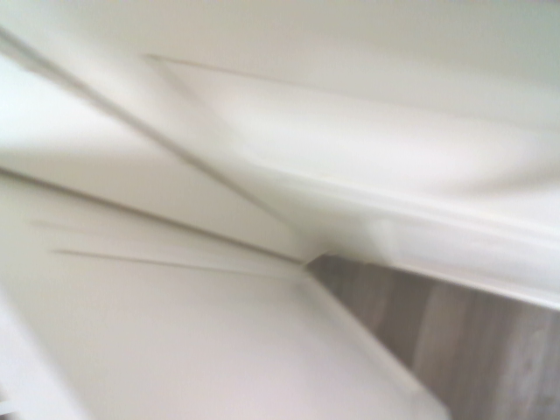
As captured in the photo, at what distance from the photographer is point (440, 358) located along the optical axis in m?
0.852

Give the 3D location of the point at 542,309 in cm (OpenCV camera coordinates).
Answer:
(40.7, 15.1, 82.7)

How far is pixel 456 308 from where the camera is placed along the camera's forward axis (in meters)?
0.856

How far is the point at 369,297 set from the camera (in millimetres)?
891

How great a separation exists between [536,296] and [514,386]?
16.8 cm

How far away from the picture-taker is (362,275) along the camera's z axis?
0.898m

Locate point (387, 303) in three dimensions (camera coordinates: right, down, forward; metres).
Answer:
(0.179, 0.153, 0.883)

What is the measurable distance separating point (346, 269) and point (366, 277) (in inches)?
1.37

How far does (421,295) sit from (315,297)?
0.182 meters

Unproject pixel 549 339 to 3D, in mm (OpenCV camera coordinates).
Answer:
(415, 196, 822)

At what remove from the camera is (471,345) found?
33.24 inches

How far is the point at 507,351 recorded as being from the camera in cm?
83.2

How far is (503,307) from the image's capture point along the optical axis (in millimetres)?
841

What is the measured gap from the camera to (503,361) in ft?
2.726

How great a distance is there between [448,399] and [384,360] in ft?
0.459

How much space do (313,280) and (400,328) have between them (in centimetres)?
16.1

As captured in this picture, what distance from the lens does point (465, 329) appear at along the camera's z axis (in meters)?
0.849

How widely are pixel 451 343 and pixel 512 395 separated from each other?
0.115 metres
